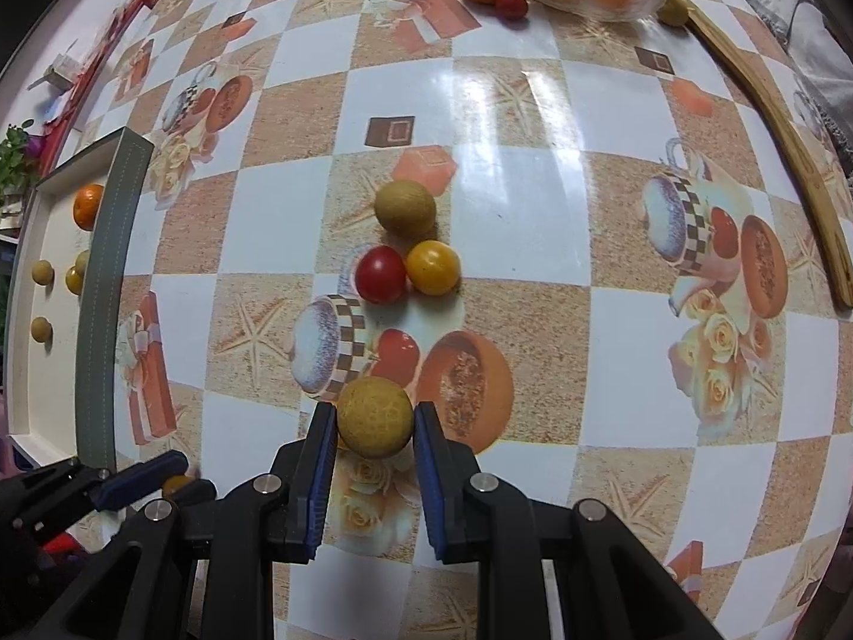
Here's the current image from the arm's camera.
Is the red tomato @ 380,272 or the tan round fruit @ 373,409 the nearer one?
the tan round fruit
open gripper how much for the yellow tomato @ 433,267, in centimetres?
2.1 cm
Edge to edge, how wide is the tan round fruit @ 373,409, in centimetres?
2.4 cm
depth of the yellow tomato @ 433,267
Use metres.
0.139 m
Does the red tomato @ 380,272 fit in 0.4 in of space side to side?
no
